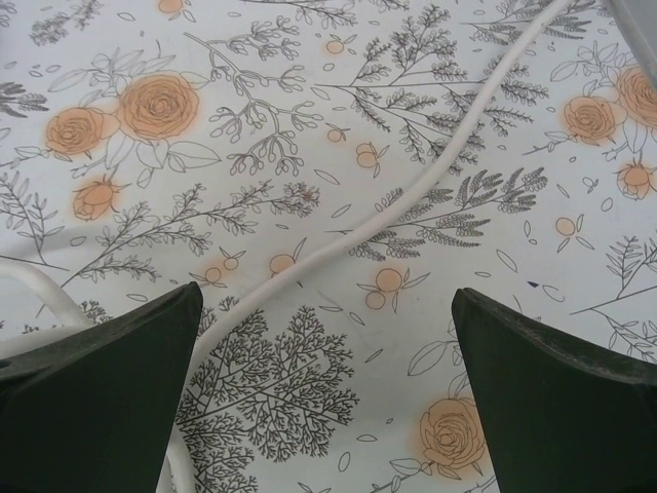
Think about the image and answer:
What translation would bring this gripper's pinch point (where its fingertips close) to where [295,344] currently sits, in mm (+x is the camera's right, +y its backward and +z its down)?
(-13, -20, 23)

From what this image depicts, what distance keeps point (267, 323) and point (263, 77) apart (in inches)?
4.97

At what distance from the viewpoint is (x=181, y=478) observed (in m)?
0.146

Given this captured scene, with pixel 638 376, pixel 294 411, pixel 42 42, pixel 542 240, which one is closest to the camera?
pixel 638 376

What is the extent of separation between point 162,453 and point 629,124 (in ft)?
0.847

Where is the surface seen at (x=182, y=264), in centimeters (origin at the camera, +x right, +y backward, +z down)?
(-6.5, -17.8, 0.9)

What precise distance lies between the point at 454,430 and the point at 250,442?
0.081 meters

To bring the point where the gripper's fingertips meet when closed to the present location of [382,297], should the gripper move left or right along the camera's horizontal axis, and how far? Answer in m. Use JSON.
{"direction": "right", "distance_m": 0.024}

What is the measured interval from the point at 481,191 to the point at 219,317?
13.5 cm

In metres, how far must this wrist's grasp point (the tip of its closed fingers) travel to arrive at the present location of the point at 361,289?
0.032

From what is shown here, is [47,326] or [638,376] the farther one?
[47,326]

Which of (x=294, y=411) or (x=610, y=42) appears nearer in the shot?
(x=294, y=411)

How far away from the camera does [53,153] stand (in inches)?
7.54

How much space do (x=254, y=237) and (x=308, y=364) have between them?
6.0 cm

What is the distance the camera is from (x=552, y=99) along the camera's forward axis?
213 mm

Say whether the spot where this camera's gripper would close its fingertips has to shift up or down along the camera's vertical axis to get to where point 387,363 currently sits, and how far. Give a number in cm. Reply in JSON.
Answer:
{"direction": "down", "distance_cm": 3.0}

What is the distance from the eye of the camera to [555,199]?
0.641 feet

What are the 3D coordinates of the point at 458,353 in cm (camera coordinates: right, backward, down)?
(5.4, -17.1, 4.6)

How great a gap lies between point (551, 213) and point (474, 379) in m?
0.106

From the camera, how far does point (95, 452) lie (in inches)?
3.33

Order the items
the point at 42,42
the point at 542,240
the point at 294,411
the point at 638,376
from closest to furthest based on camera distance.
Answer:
the point at 638,376
the point at 294,411
the point at 542,240
the point at 42,42

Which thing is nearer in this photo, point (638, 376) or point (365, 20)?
point (638, 376)

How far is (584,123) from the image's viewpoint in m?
0.209

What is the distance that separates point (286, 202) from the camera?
0.619 feet

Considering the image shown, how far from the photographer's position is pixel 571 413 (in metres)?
0.077

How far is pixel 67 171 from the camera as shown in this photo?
0.189 m

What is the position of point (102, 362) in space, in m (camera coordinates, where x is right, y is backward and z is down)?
(-0.049, -0.086, 0.025)
